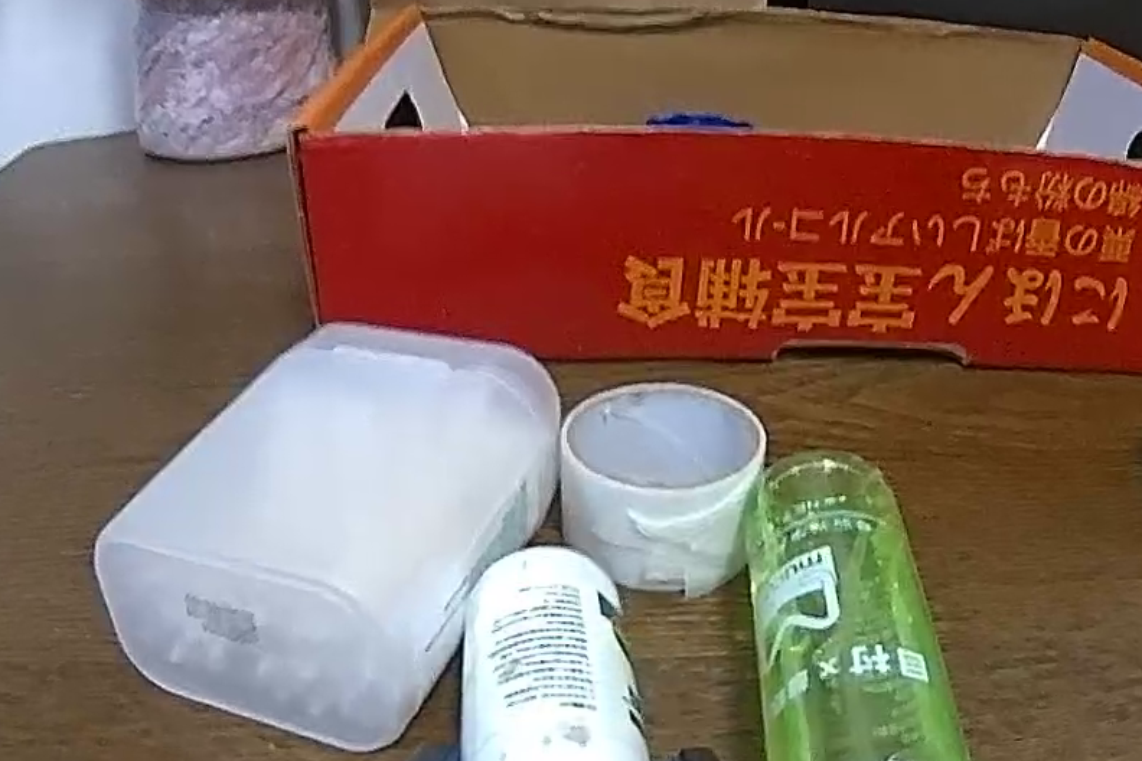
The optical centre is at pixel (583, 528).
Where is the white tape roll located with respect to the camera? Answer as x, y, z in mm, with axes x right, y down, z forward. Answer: (16, 6, 217)
